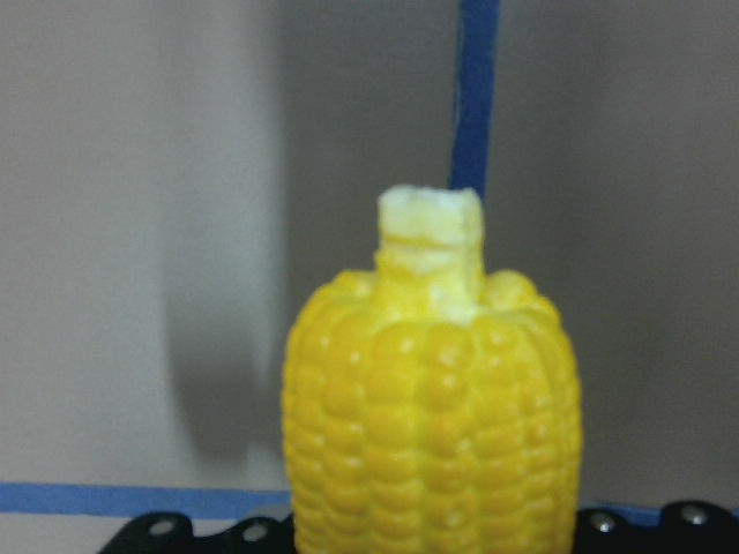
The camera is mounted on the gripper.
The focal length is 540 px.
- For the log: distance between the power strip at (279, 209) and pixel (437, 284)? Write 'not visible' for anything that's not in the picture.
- not visible
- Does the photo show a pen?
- no
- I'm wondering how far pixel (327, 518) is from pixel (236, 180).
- 8.7 cm
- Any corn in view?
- yes
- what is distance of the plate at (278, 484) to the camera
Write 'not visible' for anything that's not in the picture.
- not visible
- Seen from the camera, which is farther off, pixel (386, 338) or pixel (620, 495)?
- pixel (620, 495)
